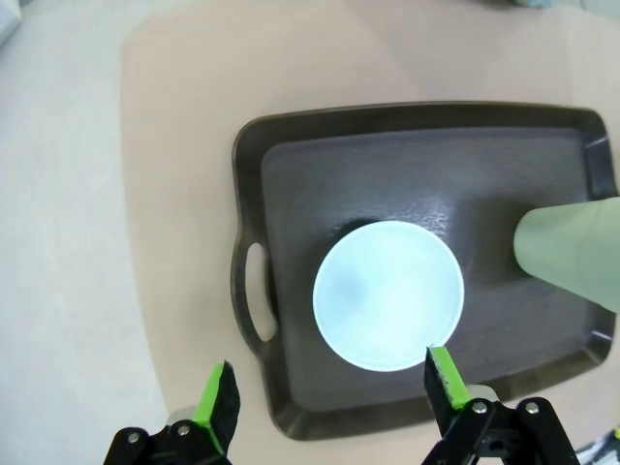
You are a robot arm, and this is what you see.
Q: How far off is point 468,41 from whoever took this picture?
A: Approximately 311 millimeters.
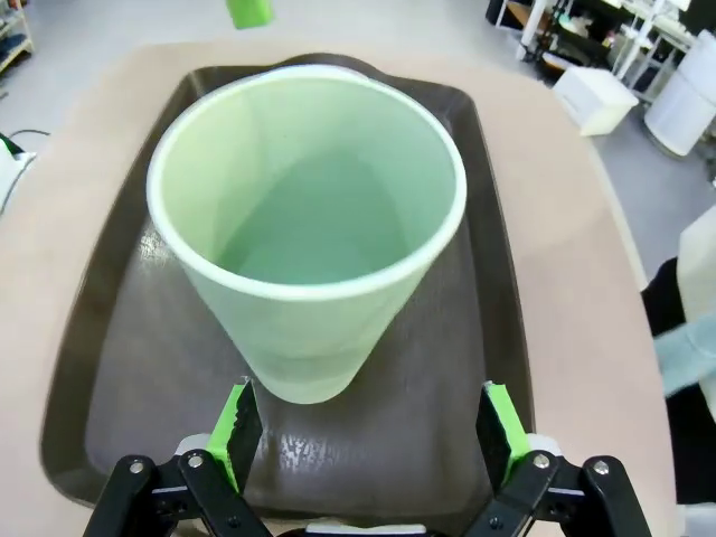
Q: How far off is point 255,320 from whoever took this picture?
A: Approximately 102 millimeters.
